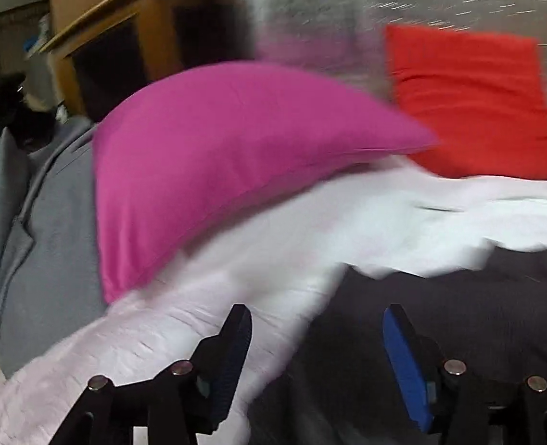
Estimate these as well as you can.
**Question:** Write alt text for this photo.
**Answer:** Black gripper fingers in front of a white bed with brightly coloured pillows and a dark cloth.

**Question:** Which is further into the scene, the magenta pillow at pixel column 227, row 154 or the white bedspread at pixel column 362, row 213?
**Answer:** The white bedspread

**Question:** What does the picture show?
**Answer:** It shows a slightly blurry view of a white-covered bed with a magenta pillow, a red pillow and dark fabric, with black gripper parts along the bottom edge.

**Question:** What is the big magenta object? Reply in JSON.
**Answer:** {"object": "pillow"}

